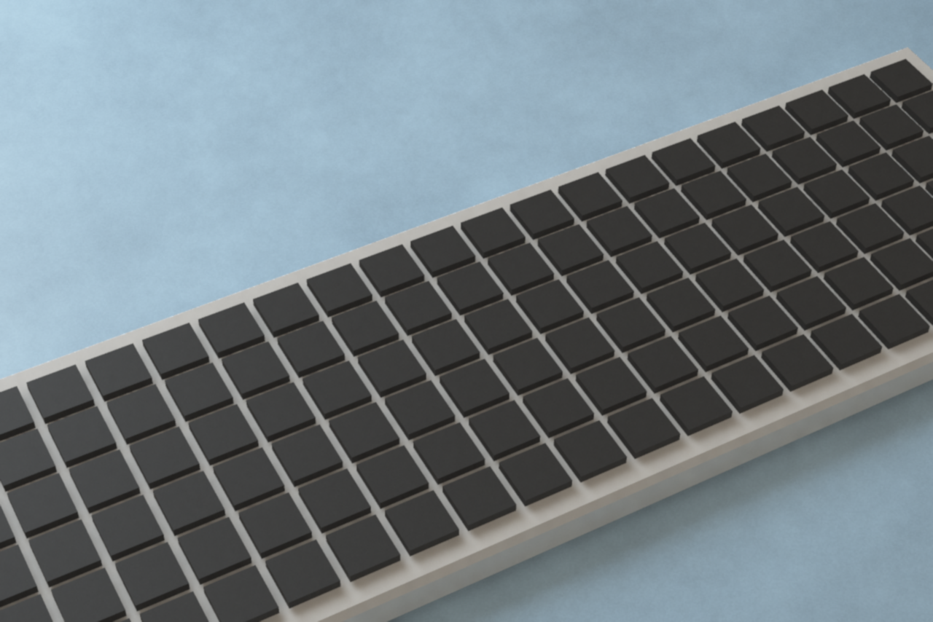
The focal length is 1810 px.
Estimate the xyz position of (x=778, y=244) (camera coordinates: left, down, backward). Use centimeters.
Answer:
(-10.4, -2.2, -60.3)

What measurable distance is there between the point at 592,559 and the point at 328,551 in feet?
0.259

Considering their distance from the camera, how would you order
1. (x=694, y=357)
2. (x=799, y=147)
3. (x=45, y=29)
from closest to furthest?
(x=694, y=357), (x=799, y=147), (x=45, y=29)

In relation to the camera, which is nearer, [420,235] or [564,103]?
[420,235]

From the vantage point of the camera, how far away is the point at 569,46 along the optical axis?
2.293 feet

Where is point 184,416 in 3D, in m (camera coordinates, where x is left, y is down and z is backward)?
(0.086, 0.032, -0.550)

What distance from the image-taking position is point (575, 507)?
533 mm

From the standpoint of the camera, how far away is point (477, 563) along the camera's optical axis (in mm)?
522

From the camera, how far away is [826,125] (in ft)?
2.119

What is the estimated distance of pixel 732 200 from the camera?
0.617m

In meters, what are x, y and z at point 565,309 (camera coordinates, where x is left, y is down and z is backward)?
(-0.032, 0.000, -0.582)

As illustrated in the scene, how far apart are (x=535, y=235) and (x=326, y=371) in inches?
3.57

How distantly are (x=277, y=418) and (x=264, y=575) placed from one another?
55 mm

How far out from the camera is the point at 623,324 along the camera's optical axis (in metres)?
0.578

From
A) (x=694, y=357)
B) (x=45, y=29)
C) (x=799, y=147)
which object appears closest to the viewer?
(x=694, y=357)

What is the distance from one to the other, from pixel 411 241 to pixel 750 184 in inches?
4.71

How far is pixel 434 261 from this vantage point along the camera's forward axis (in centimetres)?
59.6

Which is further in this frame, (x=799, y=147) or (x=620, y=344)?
(x=799, y=147)

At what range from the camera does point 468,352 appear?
1.867 ft

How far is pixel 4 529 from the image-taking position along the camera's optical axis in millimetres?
521

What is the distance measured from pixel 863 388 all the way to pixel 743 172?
9.8cm

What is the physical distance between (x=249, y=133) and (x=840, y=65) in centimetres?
22.7
